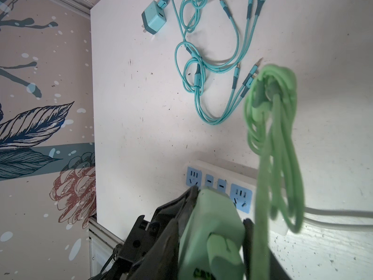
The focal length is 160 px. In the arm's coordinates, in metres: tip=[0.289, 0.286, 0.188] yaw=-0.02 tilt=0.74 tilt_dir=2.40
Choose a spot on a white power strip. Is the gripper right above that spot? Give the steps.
White power strip: at (231, 174)
Going straight down, the gripper lands at: (208, 226)
Offset right in the image ≈ -0.061 m, ignoring height (the point only appears right of the landing spot because of the viewpoint)
Offset up in the image ≈ -0.008 m, ignoring height (the point only appears above the landing spot because of the viewpoint)
Image right, in the arm's axes = (cos(yaw), sin(yaw)) = (cos(-0.02), sin(-0.02)) = (1.000, -0.020)
Image up, in the arm's axes = (-sin(yaw), cos(yaw)) = (0.020, 1.000)
Move = offset right × image right + offset up × image up = -0.061 × (1.000, -0.020) + (-0.008) × (0.020, 1.000) = (-0.061, -0.007) m
Goal = tip + move = (0.289, 0.286) + (-0.061, -0.007) = (0.228, 0.279) m
Distance to move = √((-0.061)² + (-0.007)²) = 0.061 m
Lined up (within 0.02 m)? 0.061 ≥ 0.02, so no
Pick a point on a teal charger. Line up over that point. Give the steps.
Teal charger: at (153, 20)
Going straight down, the gripper lands at: (208, 226)
Offset right in the image ≈ -0.234 m
Offset up in the image ≈ 0.279 m
Image right, in the arm's axes = (cos(yaw), sin(yaw)) = (cos(-0.02), sin(-0.02)) = (1.000, -0.020)
Image up, in the arm's axes = (-sin(yaw), cos(yaw)) = (0.020, 1.000)
Move = offset right × image right + offset up × image up = -0.234 × (1.000, -0.020) + 0.279 × (0.020, 1.000) = (-0.228, 0.284) m
Goal = tip + move = (0.289, 0.286) + (-0.228, 0.284) = (0.061, 0.570) m
Distance to move = √((-0.228)² + 0.284²) = 0.364 m
Lined up before moving (within 0.02 m)? 0.364 ≥ 0.02, so no
